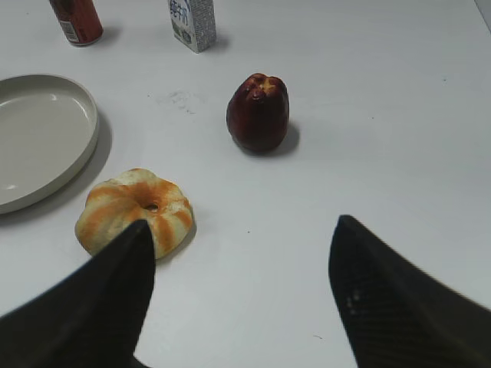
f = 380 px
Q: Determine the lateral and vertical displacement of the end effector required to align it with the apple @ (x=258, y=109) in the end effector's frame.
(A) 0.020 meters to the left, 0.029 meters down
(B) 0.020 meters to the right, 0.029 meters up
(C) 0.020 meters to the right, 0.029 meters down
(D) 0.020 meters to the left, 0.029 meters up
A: C
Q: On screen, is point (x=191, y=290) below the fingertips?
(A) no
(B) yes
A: B
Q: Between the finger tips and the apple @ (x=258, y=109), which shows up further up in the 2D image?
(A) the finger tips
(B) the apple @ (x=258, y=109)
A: B
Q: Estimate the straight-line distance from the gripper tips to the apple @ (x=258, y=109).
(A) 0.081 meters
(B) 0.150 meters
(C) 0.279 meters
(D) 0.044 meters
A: C
